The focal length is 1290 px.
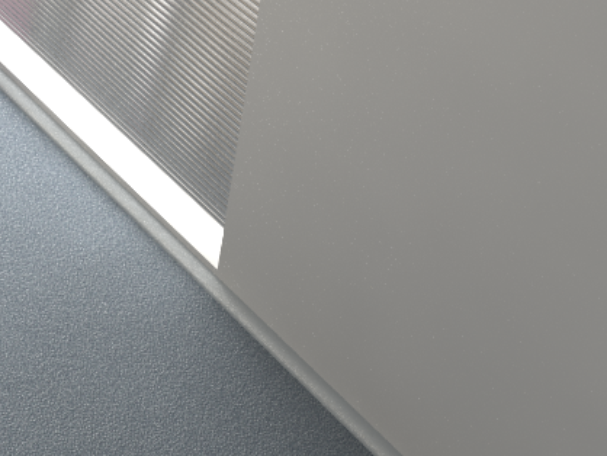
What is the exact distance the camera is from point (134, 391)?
274 centimetres

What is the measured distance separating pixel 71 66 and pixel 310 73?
100 centimetres

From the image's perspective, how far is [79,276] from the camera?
292 cm

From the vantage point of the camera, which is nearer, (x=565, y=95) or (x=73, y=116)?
(x=565, y=95)

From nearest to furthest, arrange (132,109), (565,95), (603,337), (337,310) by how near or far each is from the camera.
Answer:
(565,95) → (603,337) → (337,310) → (132,109)

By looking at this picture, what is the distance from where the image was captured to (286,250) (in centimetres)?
268

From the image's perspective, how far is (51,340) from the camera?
9.15 ft

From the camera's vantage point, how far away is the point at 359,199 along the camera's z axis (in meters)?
2.42

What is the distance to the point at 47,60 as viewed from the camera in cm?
325

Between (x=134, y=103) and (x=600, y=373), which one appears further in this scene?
(x=134, y=103)

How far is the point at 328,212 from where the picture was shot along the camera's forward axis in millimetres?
2513

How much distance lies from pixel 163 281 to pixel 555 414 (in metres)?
1.03

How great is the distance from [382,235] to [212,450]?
61 centimetres

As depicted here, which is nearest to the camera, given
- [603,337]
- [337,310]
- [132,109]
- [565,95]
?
[565,95]

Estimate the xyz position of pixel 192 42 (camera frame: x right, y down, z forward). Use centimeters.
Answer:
(-24, -39, 273)

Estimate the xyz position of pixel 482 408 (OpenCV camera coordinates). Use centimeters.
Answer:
(33, 33, 243)

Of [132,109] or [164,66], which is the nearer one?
[164,66]

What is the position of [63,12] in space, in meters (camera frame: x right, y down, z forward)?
(-0.58, -0.52, 3.08)

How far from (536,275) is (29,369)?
3.75 feet

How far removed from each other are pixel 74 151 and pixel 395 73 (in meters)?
1.20

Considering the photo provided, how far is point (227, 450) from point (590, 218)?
1001 millimetres

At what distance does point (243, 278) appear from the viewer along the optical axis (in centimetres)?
286

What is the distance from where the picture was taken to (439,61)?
6.91 feet
